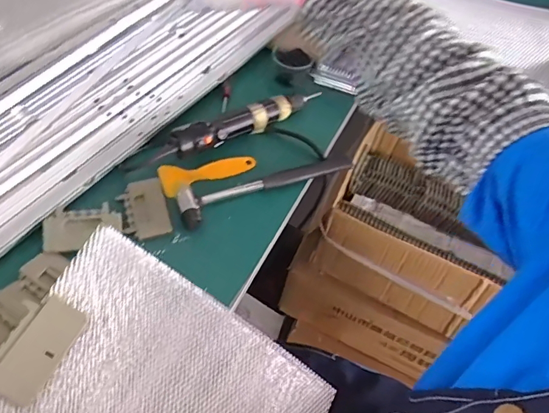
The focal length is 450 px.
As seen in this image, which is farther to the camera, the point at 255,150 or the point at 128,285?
the point at 255,150

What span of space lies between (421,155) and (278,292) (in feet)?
2.442

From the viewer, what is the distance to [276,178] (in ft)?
1.964

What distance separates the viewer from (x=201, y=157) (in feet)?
2.006

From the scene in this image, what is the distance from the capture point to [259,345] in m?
0.512

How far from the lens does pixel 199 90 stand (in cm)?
65.0

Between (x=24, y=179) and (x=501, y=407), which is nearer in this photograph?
(x=501, y=407)

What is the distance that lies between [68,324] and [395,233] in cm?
56.7

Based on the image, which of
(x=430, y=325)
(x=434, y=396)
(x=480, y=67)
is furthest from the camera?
(x=430, y=325)

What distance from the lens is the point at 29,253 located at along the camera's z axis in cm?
50.5

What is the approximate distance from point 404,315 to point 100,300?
538 mm

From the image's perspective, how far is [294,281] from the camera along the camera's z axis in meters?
0.912

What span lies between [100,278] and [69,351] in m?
0.071

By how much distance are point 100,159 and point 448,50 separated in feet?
1.394

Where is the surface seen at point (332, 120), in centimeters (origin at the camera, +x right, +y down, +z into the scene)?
(9.1, -13.5, 71.2)

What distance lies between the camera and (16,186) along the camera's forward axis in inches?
20.80

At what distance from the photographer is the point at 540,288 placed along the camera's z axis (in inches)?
10.93

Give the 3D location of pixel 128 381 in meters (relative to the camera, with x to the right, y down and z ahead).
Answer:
(-0.139, 0.166, 0.432)

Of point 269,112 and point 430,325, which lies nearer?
point 269,112

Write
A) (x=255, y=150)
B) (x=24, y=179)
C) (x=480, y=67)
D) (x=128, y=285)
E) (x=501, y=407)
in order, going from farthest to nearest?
(x=255, y=150) > (x=24, y=179) > (x=128, y=285) > (x=480, y=67) > (x=501, y=407)

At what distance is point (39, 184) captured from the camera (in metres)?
0.542

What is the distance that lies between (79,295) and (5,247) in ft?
0.477

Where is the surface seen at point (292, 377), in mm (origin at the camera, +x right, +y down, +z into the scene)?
(20, 193, 522)
